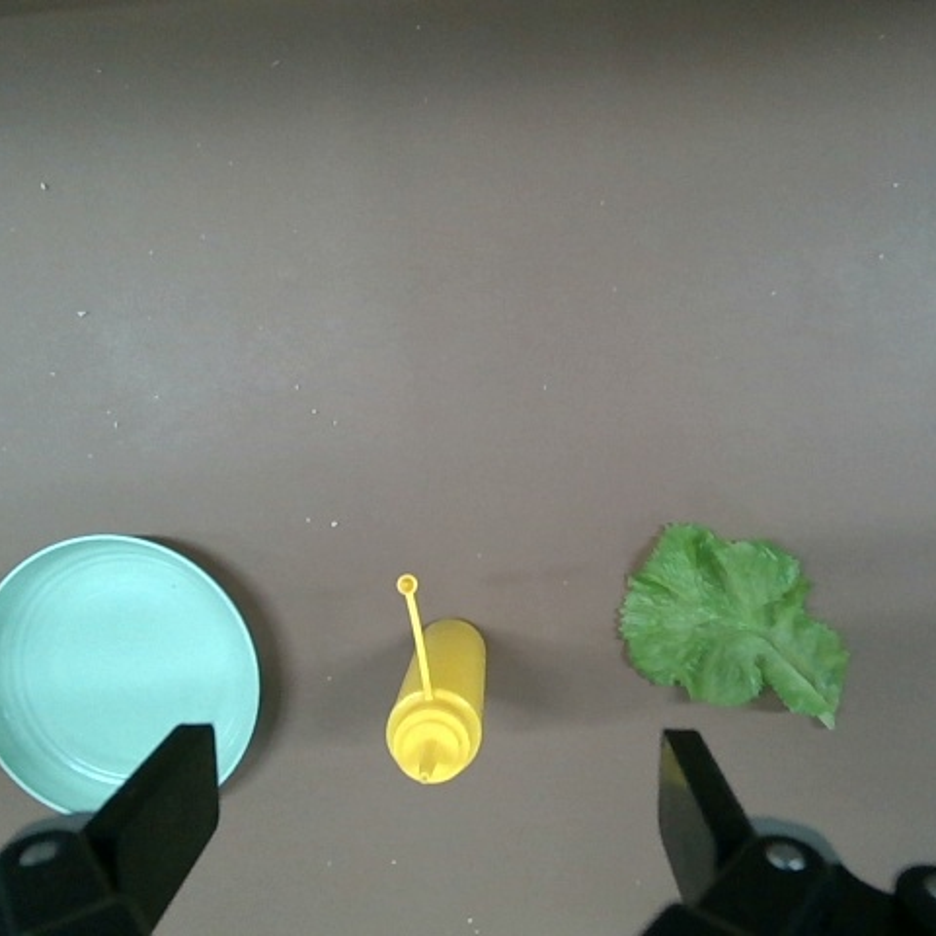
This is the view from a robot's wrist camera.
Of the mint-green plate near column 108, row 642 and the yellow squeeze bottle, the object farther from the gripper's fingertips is the mint-green plate.
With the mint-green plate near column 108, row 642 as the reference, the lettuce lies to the right in the picture.
